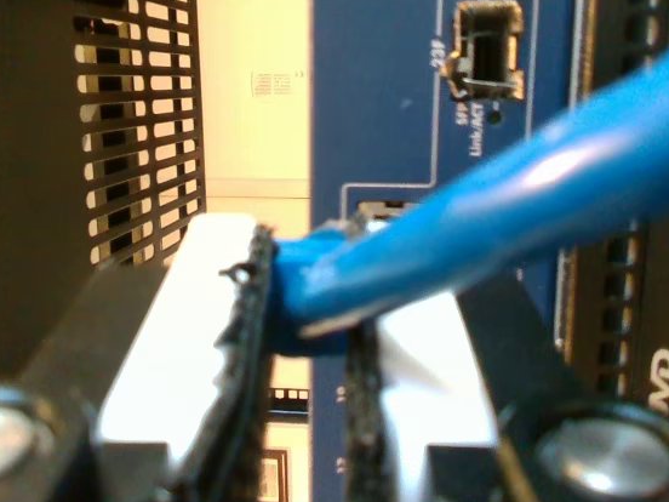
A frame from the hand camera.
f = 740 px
From the camera, how far is pixel 15,36, in meters? Digits only.
0.299
Calculate the distance from pixel 15,36 to pixel 123,252. In meters, please. Digits only.
0.141
Now determine: pixel 22,53 or pixel 136,308, which is farther from the camera?
pixel 22,53
Does the camera see pixel 410,106 at a greater distance than pixel 123,252? Write 1 for yes and 0 for no.
0
Looking at this photo, what's the depth of pixel 346,103, in meters? Digits only.
0.128
distance from camera to pixel 558,292, in meters? Digits only.
0.125
